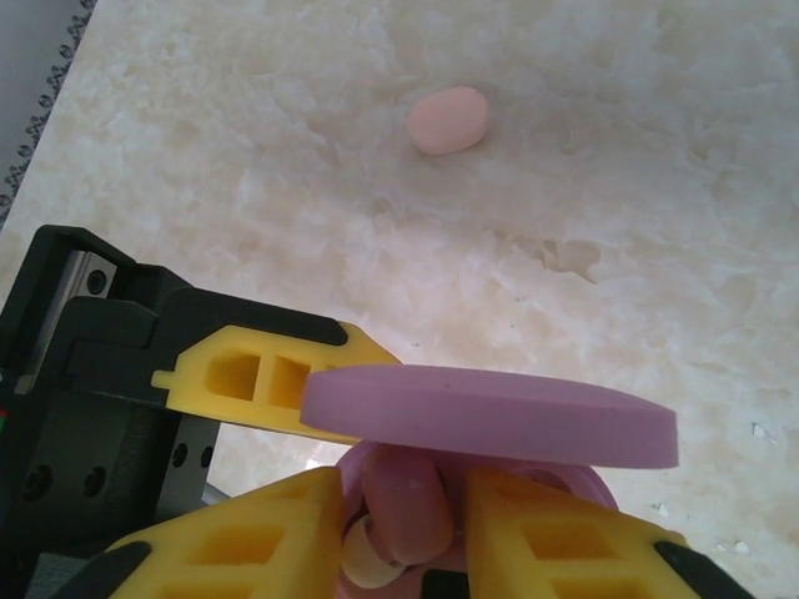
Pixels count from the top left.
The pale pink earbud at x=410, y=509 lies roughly 0.3 inches from the fingertips.
